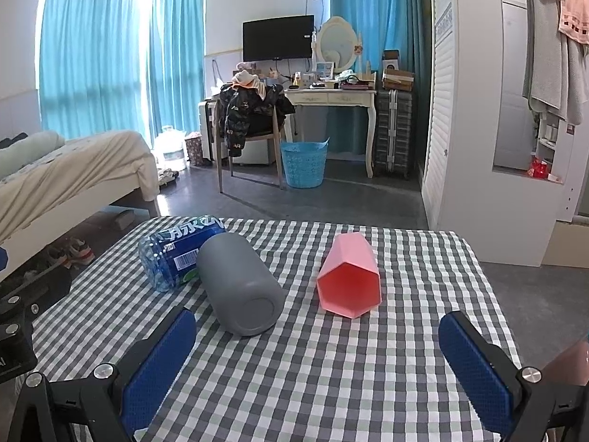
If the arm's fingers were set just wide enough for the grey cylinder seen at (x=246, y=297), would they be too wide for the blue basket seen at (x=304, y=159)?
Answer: no
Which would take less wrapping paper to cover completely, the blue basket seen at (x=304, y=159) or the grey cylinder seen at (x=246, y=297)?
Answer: the grey cylinder
